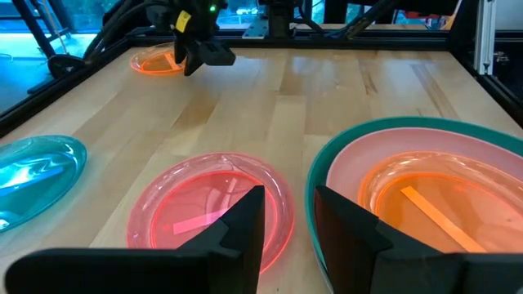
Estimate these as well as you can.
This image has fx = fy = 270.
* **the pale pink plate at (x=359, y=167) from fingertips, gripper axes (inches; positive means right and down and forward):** (+3, +2, +6)
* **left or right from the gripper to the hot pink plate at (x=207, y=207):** left
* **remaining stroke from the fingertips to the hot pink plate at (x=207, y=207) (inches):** 5
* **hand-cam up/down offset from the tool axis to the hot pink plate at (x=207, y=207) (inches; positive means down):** +4
